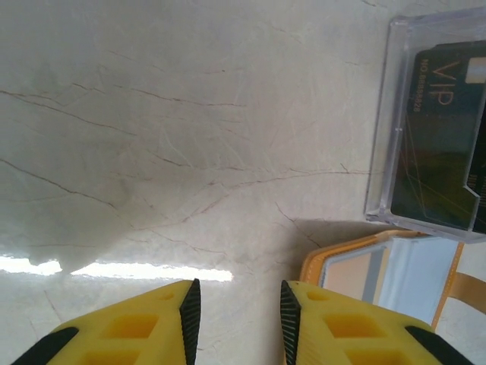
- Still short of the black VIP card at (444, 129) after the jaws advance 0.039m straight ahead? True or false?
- true
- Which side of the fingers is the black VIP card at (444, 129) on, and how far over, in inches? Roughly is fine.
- Looks like 4in right.
